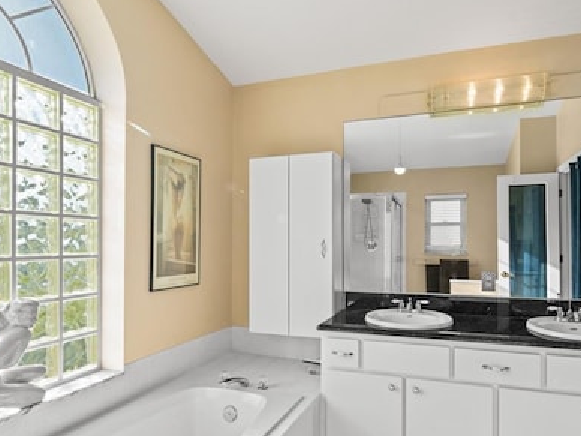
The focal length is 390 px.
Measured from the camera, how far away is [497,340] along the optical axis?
176cm

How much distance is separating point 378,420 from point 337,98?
2.09m

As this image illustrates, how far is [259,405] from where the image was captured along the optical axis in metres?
2.10

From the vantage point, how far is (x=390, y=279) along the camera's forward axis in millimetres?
2545

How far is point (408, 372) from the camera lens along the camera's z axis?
194cm

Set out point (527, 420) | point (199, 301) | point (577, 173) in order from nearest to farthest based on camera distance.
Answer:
point (527, 420) < point (577, 173) < point (199, 301)

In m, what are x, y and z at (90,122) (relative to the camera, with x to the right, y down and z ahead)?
(-1.06, -0.51, 2.34)

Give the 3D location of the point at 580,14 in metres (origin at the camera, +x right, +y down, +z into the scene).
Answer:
(1.61, -1.12, 2.06)

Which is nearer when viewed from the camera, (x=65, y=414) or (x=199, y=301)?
(x=65, y=414)

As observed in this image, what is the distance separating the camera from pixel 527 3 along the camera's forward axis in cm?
207

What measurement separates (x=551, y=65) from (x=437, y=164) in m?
0.86

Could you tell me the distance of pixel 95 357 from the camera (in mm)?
2245

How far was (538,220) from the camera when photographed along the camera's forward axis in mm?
2178

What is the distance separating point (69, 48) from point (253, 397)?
209cm

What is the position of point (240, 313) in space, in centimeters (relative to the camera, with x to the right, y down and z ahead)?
(-37, 75, 309)

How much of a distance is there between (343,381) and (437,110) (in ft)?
5.79

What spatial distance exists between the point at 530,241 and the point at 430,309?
731mm

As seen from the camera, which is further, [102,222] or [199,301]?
[199,301]

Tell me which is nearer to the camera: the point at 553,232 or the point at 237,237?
the point at 553,232

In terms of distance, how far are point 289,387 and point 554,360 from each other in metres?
1.41

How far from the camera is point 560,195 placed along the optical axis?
214cm

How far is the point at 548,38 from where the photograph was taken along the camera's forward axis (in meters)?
2.24

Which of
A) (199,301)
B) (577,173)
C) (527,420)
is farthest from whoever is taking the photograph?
(199,301)
